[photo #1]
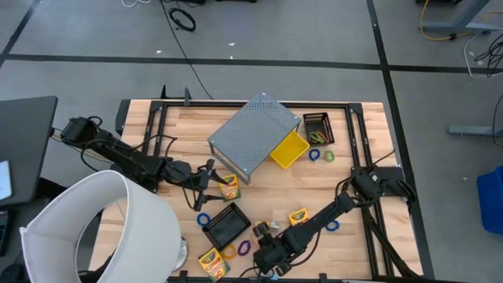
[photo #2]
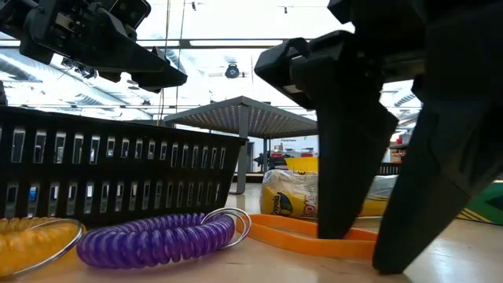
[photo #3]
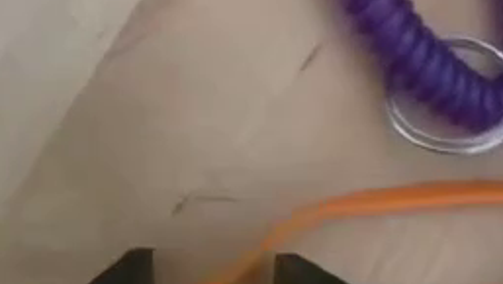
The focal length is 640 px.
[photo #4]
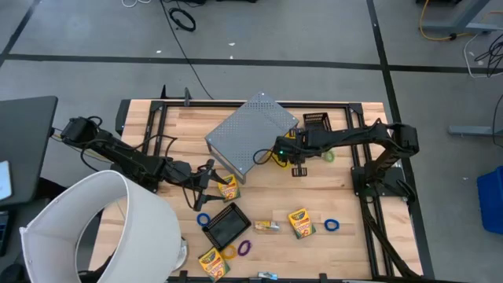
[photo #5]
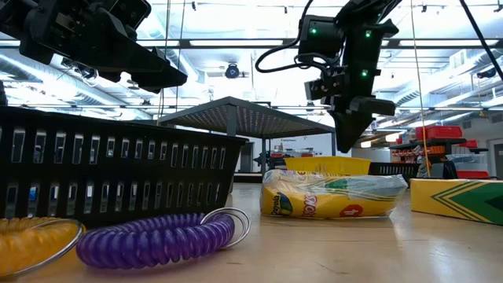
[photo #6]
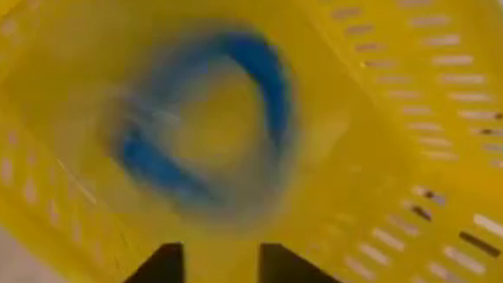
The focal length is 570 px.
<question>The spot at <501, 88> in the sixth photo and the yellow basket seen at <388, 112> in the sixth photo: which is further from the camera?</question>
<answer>The yellow basket seen at <388, 112> in the sixth photo, I'd say.</answer>
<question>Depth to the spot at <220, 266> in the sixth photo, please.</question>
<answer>The camera is 188 millimeters from the spot at <220, 266> in the sixth photo.</answer>
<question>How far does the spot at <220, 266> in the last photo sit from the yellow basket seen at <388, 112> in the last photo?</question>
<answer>Estimated: 76 millimeters.</answer>
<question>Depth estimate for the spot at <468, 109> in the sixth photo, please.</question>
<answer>174 millimeters.</answer>
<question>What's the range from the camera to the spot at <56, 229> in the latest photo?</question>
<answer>Close to 112 millimeters.</answer>
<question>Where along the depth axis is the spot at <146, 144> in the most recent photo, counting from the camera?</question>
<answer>Maybe 168 millimeters.</answer>
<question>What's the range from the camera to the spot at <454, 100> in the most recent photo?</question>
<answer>Looks like 175 millimeters.</answer>
